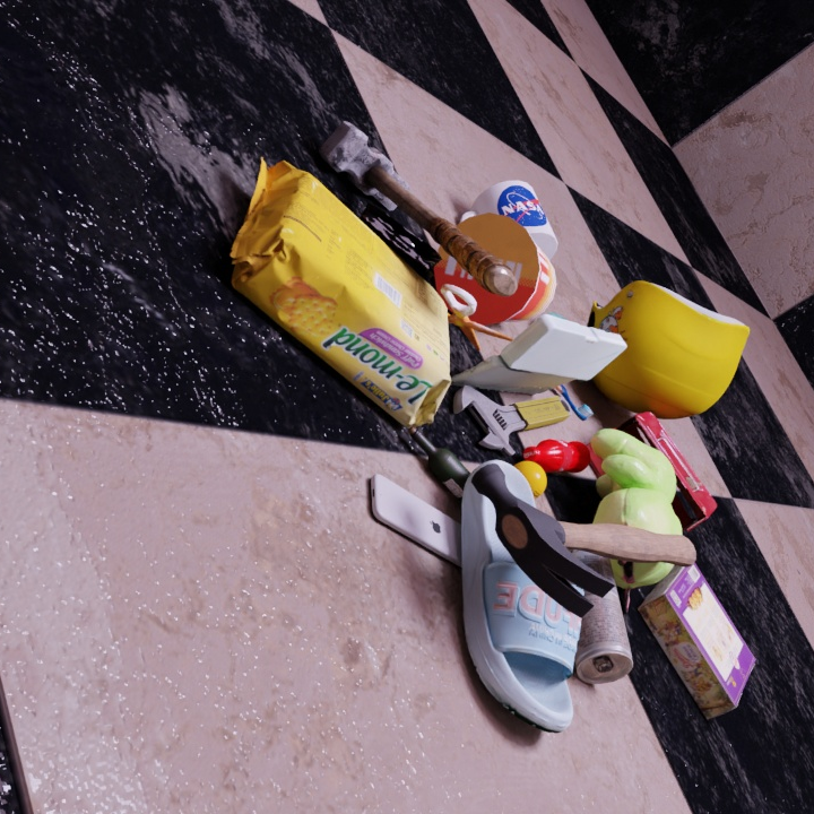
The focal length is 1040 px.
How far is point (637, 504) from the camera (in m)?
1.078
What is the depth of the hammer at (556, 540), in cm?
93.0
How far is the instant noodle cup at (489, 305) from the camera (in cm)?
121.2
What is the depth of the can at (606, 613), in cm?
99.4
